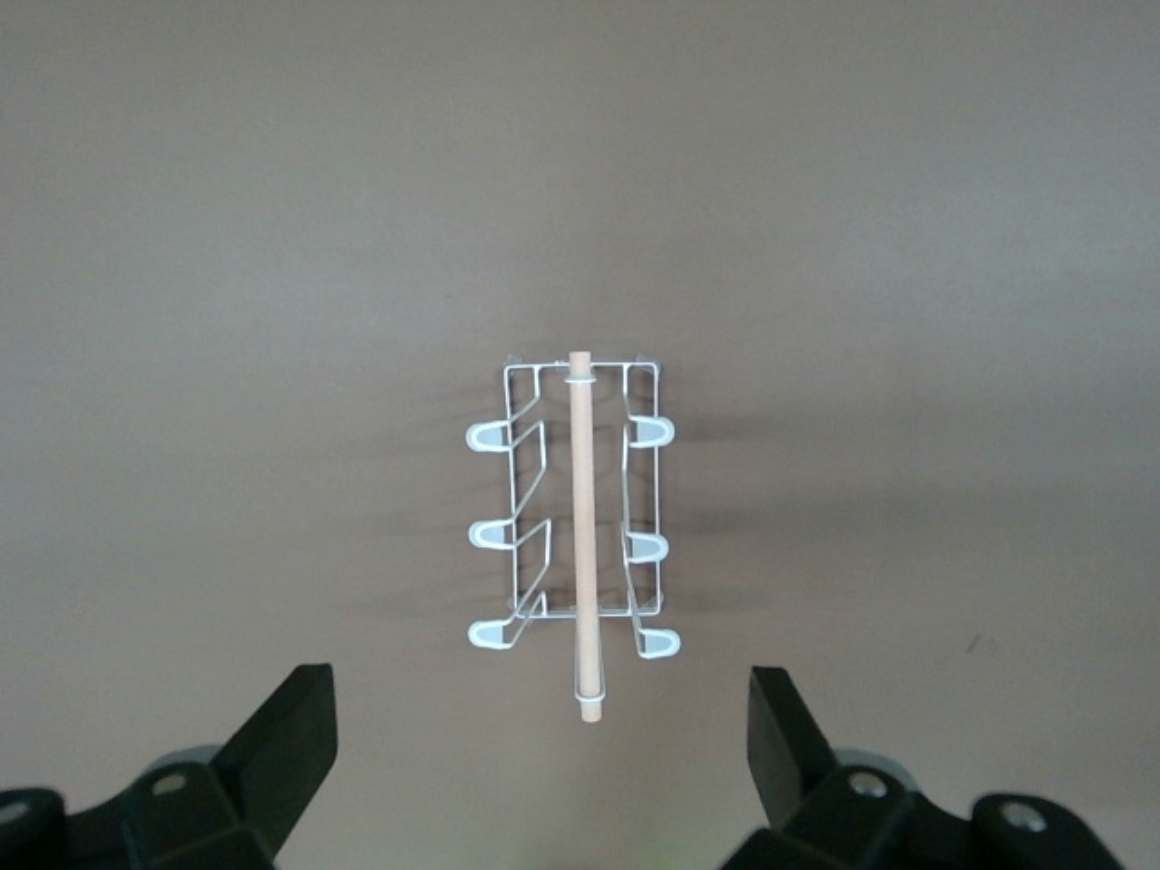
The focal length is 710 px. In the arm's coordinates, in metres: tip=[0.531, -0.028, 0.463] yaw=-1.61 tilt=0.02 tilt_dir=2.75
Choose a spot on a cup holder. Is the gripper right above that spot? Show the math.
Cup holder: at (577, 535)
Going straight down, the gripper lands at: (573, 492)
Gap right in the picture: about 0.002 m
Gap up in the picture: about -0.029 m
Picture right, in the arm's axes = (cos(yaw), sin(yaw)) = (cos(-1.61), sin(-1.61)) = (-0.039, -0.999)
Picture up, in the arm's axes = (-sin(yaw), cos(yaw)) = (0.999, -0.039)
Move = gap right * picture right + gap up * picture up = 0.002 * (-0.039, -0.999) + (-0.029) * (0.999, -0.039) = (-0.029, -0.001) m
New position = tip + move = (0.531, -0.028) + (-0.029, -0.001) = (0.502, -0.029) m
Distance to move = sqrt((-0.029)^2 + (-0.001)^2) = 0.029 m
Lined up (within 0.02 m)? 0.029 >= 0.02, so no
